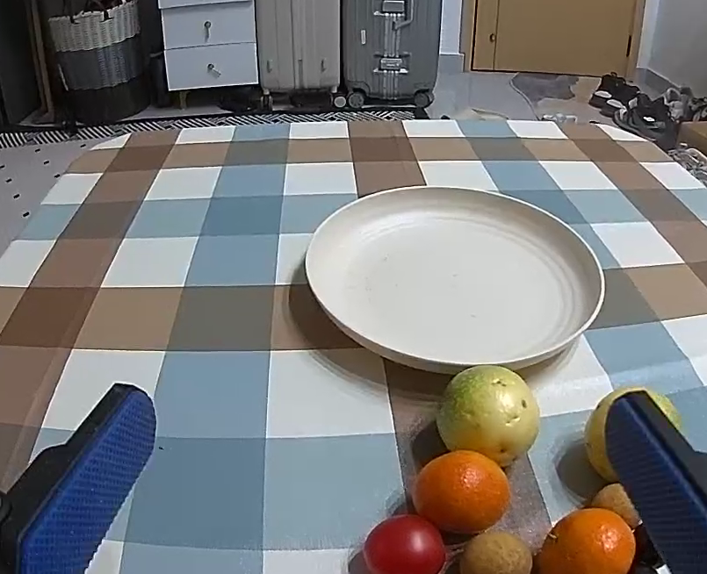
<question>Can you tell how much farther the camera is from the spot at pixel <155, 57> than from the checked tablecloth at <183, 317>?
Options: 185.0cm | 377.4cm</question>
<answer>185.0cm</answer>
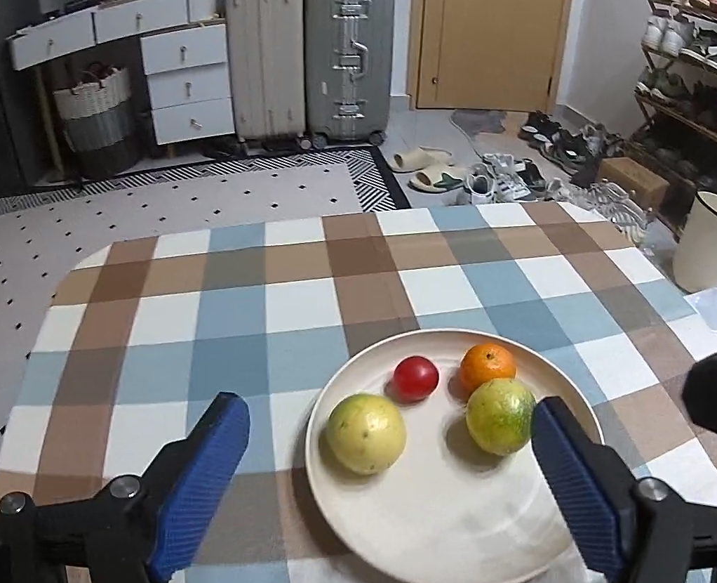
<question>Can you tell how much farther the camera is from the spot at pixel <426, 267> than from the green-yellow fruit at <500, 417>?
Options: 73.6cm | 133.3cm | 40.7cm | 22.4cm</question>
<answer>22.4cm</answer>
